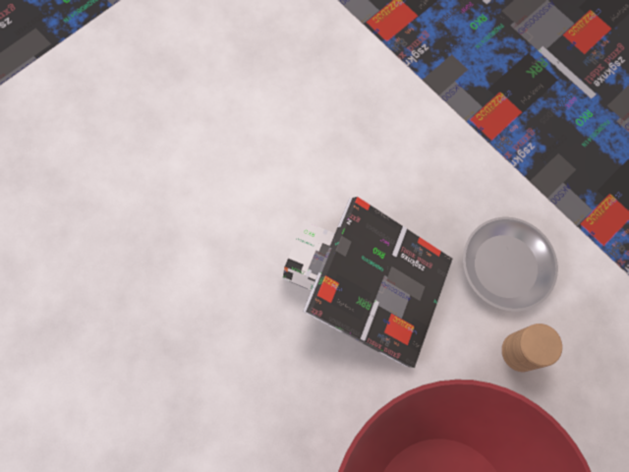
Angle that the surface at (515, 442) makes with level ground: 60°
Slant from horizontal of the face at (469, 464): 0°
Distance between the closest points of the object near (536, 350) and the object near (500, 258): 0.7 in
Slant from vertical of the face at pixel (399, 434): 31°
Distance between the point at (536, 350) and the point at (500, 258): 4.6 in
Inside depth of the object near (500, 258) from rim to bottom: 0.5 in
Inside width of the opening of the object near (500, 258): 3.7 in
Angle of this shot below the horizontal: 73°
